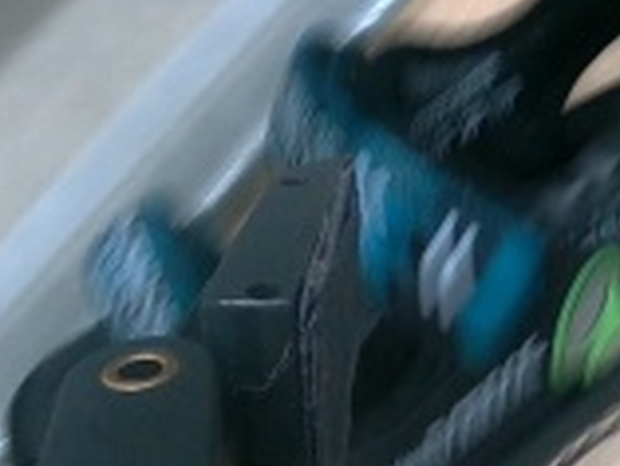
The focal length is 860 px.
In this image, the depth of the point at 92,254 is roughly 9.4 inches.
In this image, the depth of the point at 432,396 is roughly 6.5 inches.
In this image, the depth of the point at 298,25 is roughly 9.7 inches.
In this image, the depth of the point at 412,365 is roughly 6.5 inches.
